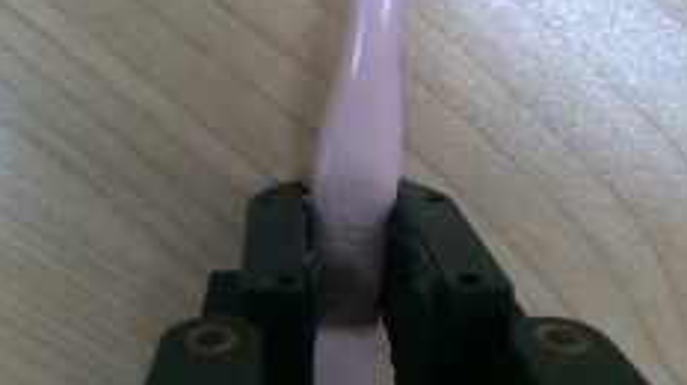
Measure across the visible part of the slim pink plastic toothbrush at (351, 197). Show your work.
Real size ≈ 1.1 cm
Opposite edges: (311, 193), (393, 203)
Size in the image = √((393 - 311)² + (203 - 193)²) = 83 px
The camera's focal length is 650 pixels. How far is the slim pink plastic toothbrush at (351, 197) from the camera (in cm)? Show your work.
Distance = focal length · real size / size in the image = 650 · 1.1 / 83 = 8.6 cm
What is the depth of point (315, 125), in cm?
9.7
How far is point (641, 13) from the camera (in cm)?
9.8
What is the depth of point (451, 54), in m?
0.100
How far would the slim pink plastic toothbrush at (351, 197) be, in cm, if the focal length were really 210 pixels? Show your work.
Distance = focal length · real size / size in the image = 210 · 1.1 / 83 = 2.8 cm
